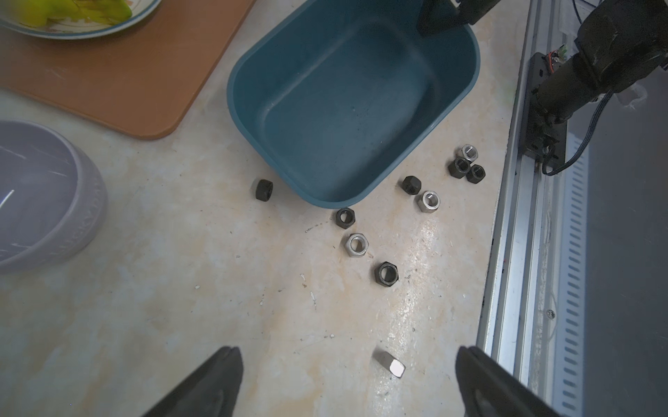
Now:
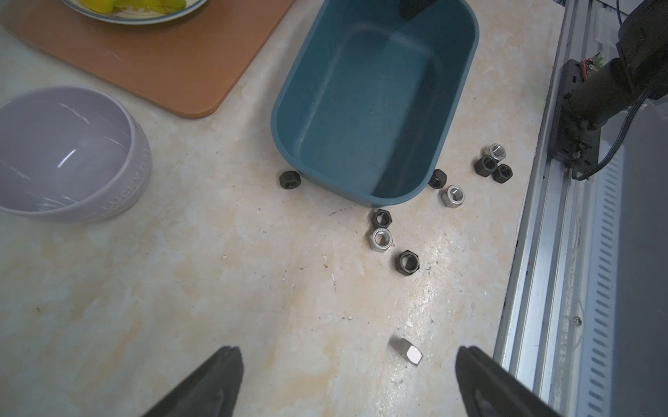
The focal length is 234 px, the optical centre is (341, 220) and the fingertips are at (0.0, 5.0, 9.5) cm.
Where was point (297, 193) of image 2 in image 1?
[270, 211]
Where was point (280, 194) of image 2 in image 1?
[252, 215]
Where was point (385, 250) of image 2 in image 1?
[362, 257]
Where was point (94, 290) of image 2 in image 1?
[54, 338]
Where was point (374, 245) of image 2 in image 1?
[350, 253]
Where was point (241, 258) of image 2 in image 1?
[215, 286]
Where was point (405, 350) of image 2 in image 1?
[388, 363]
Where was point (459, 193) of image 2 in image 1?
[434, 197]
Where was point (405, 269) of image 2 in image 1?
[384, 281]
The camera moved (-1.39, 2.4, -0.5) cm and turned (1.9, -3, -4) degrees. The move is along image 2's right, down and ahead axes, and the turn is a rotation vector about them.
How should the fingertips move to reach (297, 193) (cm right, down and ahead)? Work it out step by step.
In image 1: (270, 211)
Lens distortion: small
With the camera's turn undone = (270, 211) rotated by (-1.9, 3, 4) degrees = (284, 214)
Parallax in y = 214 - 193 = 21 px
Pixels from centre = 214 - 220 = -6 px
Depth = (focal length * move down - pixels from centre * move ahead) / parallax = (234 * 2.4 - (-6) * (-0.5)) / 21 = (561.6 - 3) / 21 = 558.6 / 21 = 26.6 cm
Right of the camera ≈ -5.0 cm
Down from the camera ≈ -2.9 cm
Offset = (right, down, depth) - fingertips = (-5.0, -2.9, 26.6) - (0.0, 5.0, 9.5) = (-5.0, -7.9, 17.1) cm
If I closed now, would that point be between the fingertips? no
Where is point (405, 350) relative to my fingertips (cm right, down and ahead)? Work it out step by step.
In image 1: (388, 363)
Lens distortion: small
With the camera's turn undone = (388, 363) rotated by (-1.9, 3, 4) degrees = (391, 379)
Parallax in y = 379 - 350 = 29 px
Pixels from centre = 379 - 220 = 159 px
Depth = (focal length * move down - pixels from centre * move ahead) / parallax = (234 * 2.4 - 159 * (-0.5)) / 29 = (561.6 - (-79.5)) / 29 = 641.1 / 29 = 22.1 cm
Right of the camera ≈ 6.0 cm
Down from the camera ≈ 11.4 cm
Offset = (right, down, depth) - fingertips = (6.0, 11.4, 22.1) - (0.0, 5.0, 9.5) = (6.0, 6.4, 12.6) cm
If I closed now, would that point be between the fingertips? no
